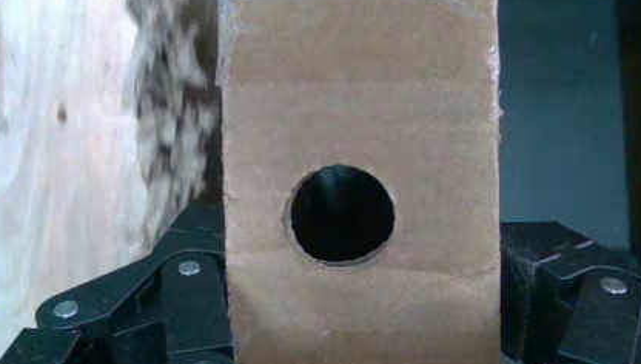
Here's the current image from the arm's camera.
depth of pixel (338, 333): 12.7 centimetres
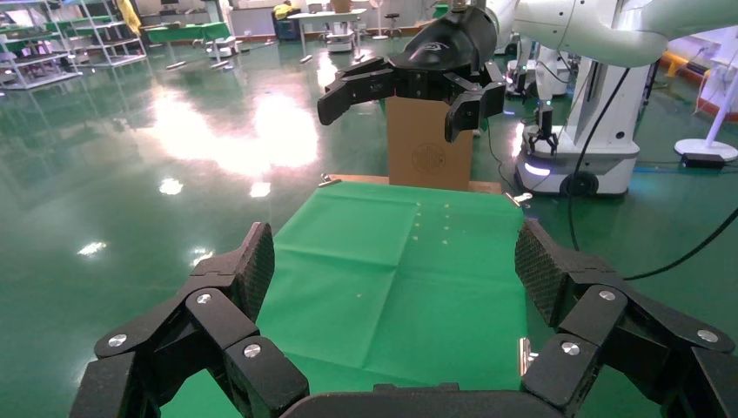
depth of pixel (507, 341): 69.7 centimetres
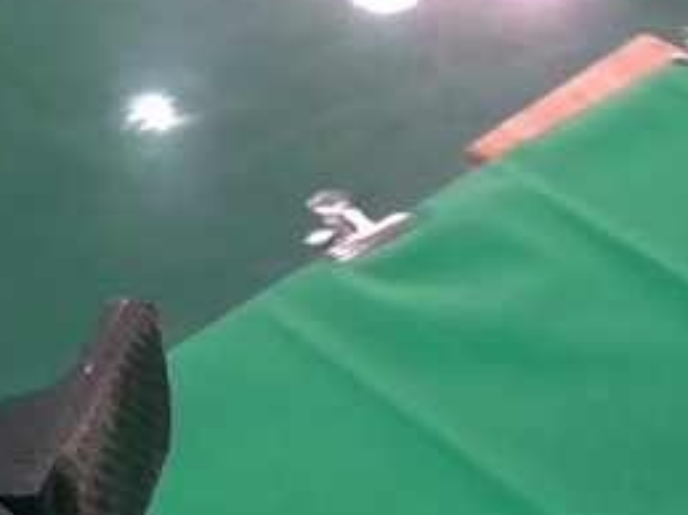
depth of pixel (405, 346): 78.0 centimetres
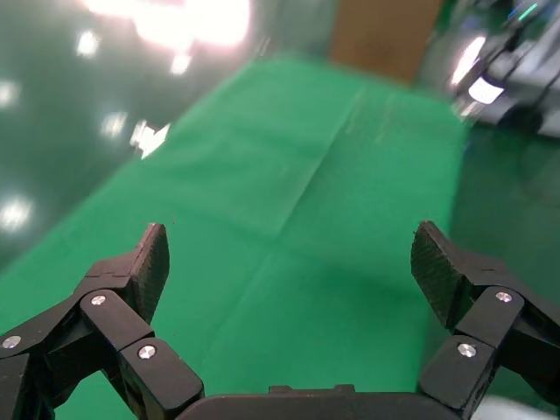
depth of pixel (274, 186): 74.2 centimetres
